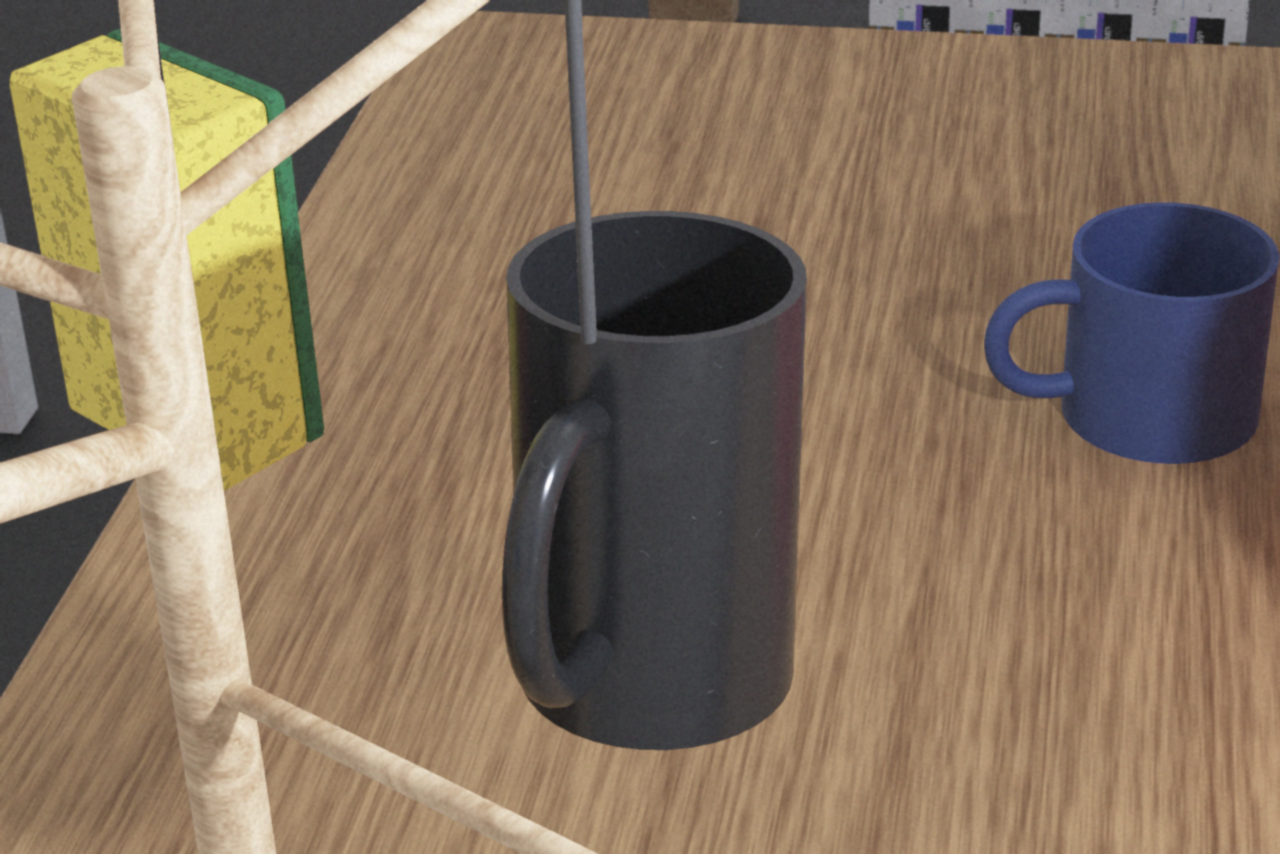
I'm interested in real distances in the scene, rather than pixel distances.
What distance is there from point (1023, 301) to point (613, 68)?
404 millimetres

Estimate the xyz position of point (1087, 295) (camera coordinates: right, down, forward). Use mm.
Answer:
(177, -52, 997)

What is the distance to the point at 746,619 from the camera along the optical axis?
1.911ft

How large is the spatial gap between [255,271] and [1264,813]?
38.3 cm

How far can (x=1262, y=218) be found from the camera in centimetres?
118.1

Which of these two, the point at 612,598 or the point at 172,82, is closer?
the point at 612,598

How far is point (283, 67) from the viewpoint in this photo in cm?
359.6

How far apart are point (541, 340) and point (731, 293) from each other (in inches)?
2.57

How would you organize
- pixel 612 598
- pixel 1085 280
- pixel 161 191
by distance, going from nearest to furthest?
pixel 161 191
pixel 612 598
pixel 1085 280

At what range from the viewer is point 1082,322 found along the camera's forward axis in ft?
3.299

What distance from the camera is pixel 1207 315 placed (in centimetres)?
97.5

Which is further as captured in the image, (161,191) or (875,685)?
(875,685)

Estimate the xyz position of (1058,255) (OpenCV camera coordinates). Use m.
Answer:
(0.192, -0.079, 1.157)

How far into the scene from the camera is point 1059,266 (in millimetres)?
1148

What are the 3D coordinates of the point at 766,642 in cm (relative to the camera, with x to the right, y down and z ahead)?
(3.0, 5.0, 59.1)

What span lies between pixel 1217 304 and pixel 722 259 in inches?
16.86

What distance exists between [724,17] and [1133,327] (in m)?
2.709

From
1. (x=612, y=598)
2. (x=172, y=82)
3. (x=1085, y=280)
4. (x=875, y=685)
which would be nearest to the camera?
(x=612, y=598)

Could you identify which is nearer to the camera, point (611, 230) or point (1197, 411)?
point (611, 230)

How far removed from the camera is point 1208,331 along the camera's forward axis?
3.211ft

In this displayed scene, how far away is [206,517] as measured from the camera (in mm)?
506

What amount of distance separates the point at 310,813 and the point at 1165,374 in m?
0.377

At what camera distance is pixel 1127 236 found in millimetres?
1041
